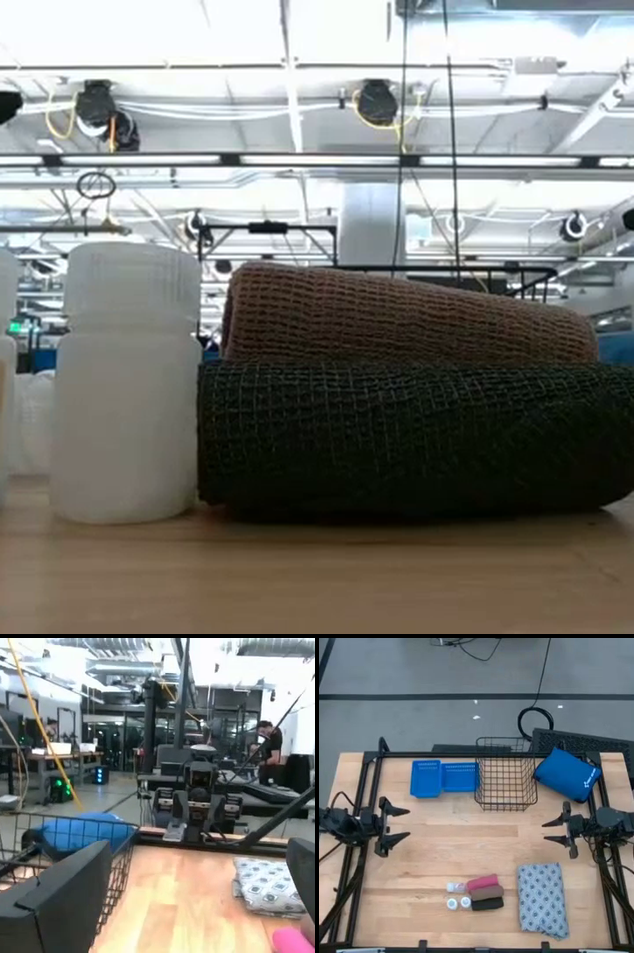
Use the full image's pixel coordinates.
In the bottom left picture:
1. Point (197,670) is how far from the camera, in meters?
4.649 m
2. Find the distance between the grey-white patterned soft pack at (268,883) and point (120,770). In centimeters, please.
509.1 cm
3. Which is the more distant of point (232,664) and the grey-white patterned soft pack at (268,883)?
point (232,664)
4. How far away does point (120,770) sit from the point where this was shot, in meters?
5.457 m
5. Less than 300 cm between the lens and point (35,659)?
no
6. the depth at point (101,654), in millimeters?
5201 mm
